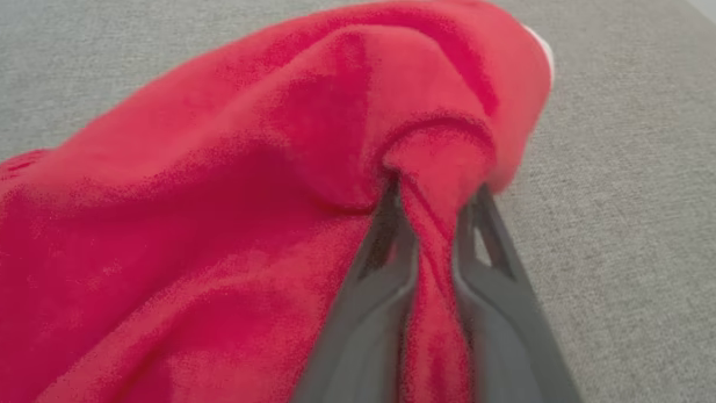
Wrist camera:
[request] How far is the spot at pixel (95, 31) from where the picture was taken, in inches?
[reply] 10.7 in
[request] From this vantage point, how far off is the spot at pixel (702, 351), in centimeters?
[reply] 15.6 cm
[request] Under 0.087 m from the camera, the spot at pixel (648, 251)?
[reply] no
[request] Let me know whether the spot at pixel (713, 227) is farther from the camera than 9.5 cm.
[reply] yes
